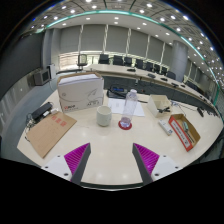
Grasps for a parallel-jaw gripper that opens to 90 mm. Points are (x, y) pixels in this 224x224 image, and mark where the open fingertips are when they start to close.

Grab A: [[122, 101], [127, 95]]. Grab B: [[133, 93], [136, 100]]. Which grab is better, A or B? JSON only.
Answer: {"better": "B", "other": "finger_hits_object"}

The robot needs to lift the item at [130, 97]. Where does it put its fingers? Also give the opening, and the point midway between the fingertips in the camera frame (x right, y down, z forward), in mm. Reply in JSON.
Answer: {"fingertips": [[124, 94], [139, 98]], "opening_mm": 75, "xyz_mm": [97, -76, 421]}

